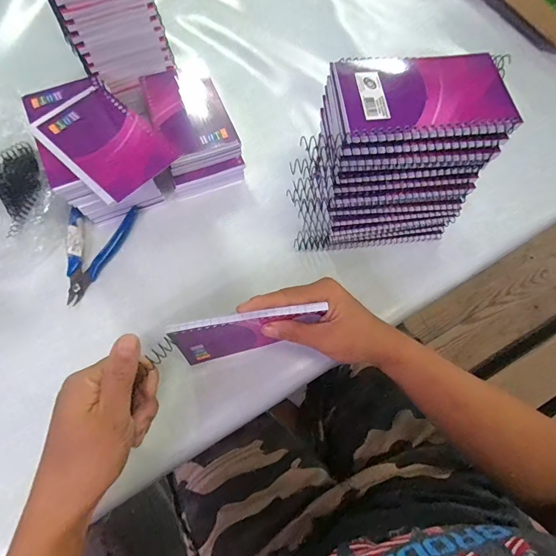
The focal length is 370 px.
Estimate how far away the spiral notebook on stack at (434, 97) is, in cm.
28.4
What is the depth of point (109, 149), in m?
0.358
